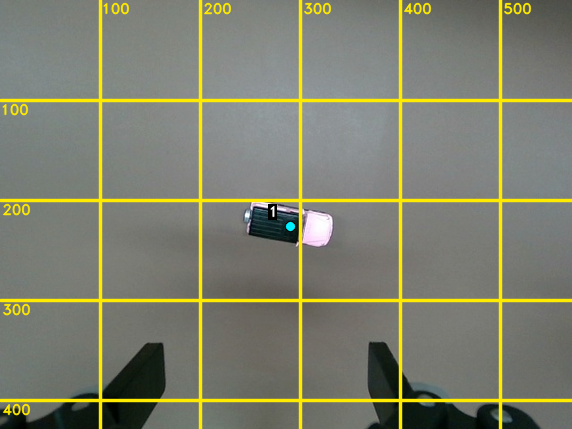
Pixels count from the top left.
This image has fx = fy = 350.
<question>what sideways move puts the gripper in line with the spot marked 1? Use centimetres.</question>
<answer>1.3 cm right</answer>
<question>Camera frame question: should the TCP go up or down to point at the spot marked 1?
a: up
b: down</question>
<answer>a</answer>
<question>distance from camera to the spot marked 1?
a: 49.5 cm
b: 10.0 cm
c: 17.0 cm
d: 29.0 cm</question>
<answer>a</answer>
